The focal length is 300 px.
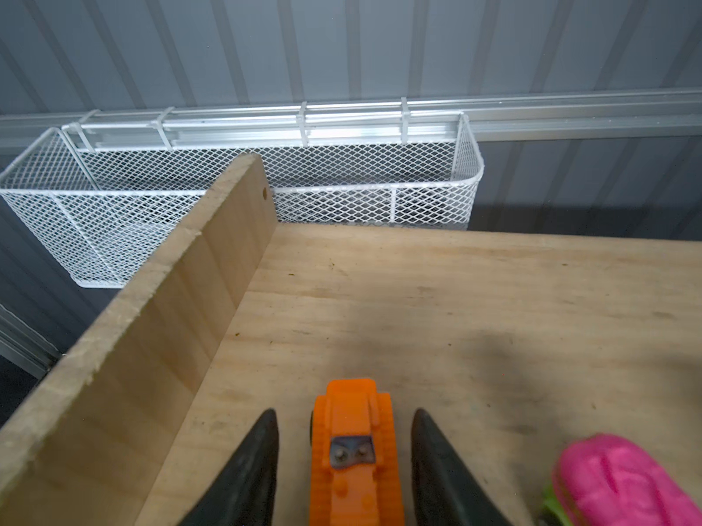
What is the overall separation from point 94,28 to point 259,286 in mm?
288

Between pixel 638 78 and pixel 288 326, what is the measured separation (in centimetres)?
36.0

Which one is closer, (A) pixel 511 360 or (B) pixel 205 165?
(A) pixel 511 360

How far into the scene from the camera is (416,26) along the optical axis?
0.806ft

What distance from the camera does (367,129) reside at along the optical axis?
0.280 meters

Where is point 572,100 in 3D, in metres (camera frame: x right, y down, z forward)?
(0.198, -0.137, 0.265)

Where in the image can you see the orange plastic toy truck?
[352,437]

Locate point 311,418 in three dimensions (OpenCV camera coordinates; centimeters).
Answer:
(-1.5, 5.5, 11.2)

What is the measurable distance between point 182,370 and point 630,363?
0.192 metres

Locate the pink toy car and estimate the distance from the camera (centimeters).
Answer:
(614, 478), 7.8 centimeters

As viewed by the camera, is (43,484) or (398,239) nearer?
(43,484)

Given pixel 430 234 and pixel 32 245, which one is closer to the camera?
pixel 430 234

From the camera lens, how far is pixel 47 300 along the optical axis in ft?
1.773

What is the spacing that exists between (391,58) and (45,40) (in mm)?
322

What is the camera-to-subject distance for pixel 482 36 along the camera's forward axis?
9.77 inches

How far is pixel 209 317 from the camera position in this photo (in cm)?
13.7

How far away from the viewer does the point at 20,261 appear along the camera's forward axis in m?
0.473

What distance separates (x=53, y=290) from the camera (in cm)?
52.1

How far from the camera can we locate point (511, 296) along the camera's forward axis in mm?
159

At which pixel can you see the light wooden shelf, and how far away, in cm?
(486, 296), 16.0 cm
